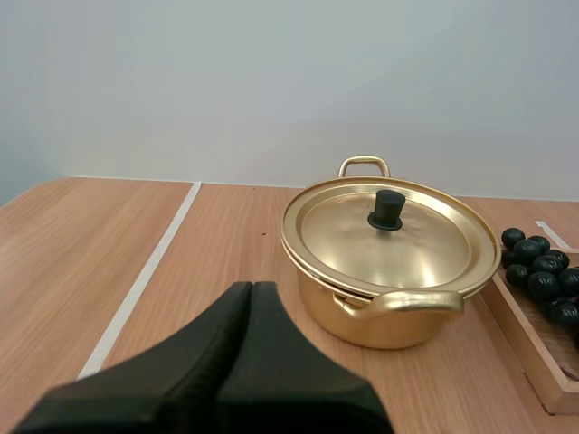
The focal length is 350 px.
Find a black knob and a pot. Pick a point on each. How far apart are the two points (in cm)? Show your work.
Black knob: at (384, 217), depth ~ 27.3 cm
Pot: at (389, 252), depth ~ 25.4 cm
Difference across the image ~ 2.5 cm
Depth difference = 27.3 - 25.4 = 1.9 cm
Distance = sqrt(difference across the image**2 + depth difference**2) = sqrt(2.5**2 + 1.9**2) = 3.1 cm
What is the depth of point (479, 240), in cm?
27.4
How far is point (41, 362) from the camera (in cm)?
24.9
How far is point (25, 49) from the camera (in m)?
0.41
